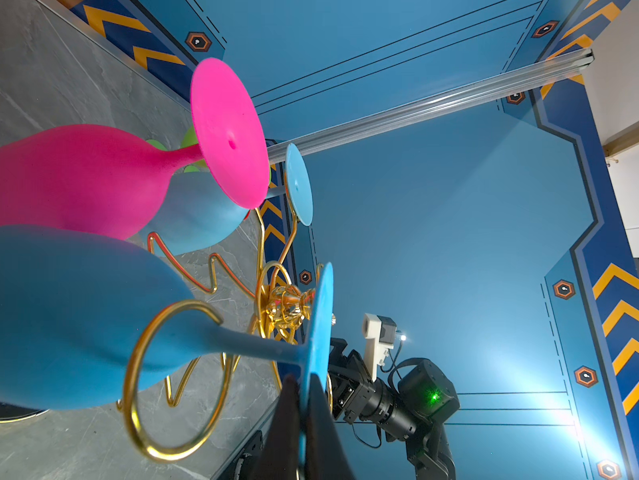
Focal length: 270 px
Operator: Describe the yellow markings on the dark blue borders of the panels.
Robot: Chevron-shaped stripes
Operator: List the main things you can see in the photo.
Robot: Colourful wine glasses, a gold wire rack, black robotic equipment, and blue panels with dark blue and yellow borders are in view.
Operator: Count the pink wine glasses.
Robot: There is one pink wine glass.
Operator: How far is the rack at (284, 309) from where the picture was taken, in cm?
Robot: 19.7 cm
